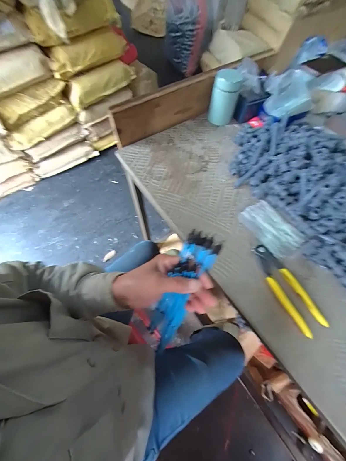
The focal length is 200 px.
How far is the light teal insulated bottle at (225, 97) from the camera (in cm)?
53.0
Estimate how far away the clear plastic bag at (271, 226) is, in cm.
40.8
